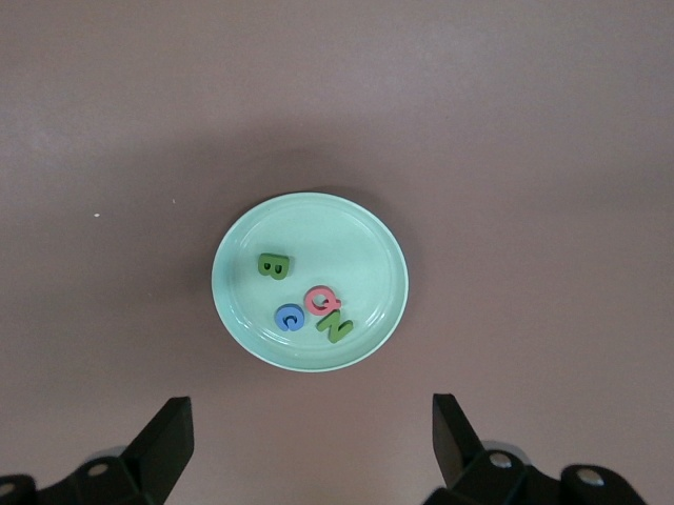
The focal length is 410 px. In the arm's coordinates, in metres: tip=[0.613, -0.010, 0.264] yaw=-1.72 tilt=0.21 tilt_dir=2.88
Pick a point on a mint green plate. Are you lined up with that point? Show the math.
Mint green plate: at (338, 246)
Spot straight below the gripper: (332, 229)
Error right in the picture ~ 0.007 m
Error up in the picture ~ -0.019 m
Picture right, in the arm's axes = (cos(yaw), sin(yaw)) = (cos(-1.72), sin(-1.72)) = (-0.149, -0.989)
Picture up, in the arm's axes = (-sin(yaw), cos(yaw)) = (0.989, -0.149)
Move = error right * picture right + error up * picture up = 0.007 * (-0.149, -0.989) + (-0.019) * (0.989, -0.149) = (-0.020, -0.004) m
Goal = tip + move = (0.613, -0.010) + (-0.020, -0.004) = (0.593, -0.014) m
Distance to move = sqrt((-0.020)**2 + (-0.004)**2) = 0.02040 m
Lined up (within 0.02 m)? 0.02040 >= 0.02, so no
